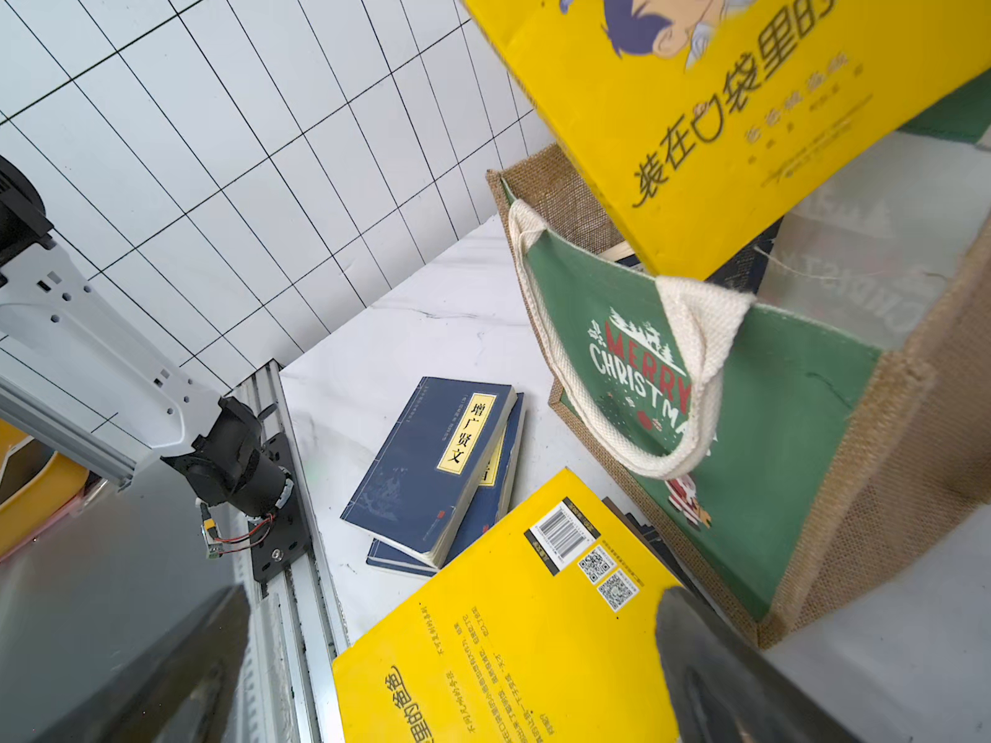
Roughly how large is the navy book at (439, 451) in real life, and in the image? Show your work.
Physical span ~ 18.2 cm
Endpoints: (389, 544), (477, 382)
Span in the image = sqrt((477 - 389)**2 + (544 - 382)**2) = 184 px
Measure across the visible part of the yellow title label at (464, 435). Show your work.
Physical span ~ 8.9 cm
Endpoints: (448, 472), (484, 393)
Span in the image = sqrt((484 - 448)**2 + (472 - 393)**2) = 87 px
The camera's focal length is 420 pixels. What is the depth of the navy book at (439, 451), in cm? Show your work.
Depth = focal length * physical span / span in the image = 420 * 18.2 / 184 = 41.5 cm
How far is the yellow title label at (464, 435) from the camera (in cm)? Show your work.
Depth = focal length * physical span / span in the image = 420 * 8.9 / 87 = 43.0 cm
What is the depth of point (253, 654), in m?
0.408
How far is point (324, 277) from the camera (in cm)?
73.8
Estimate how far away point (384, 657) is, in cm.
27.2
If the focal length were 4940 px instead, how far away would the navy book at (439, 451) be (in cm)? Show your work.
Depth = focal length * physical span / span in the image = 4940 * 18.2 / 184 = 488.6 cm
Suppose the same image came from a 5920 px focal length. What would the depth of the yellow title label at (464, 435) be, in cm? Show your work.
Depth = focal length * physical span / span in the image = 5920 * 8.9 / 87 = 605.6 cm
